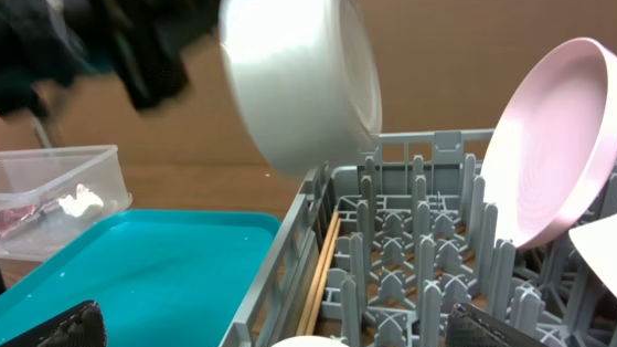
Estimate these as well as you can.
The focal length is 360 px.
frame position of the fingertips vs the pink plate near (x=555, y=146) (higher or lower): lower
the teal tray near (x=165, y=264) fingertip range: 38.3 centimeters
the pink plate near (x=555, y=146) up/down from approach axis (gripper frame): 2.2 centimeters down
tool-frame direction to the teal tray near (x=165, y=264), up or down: down
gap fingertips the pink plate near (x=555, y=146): 33.0 centimeters
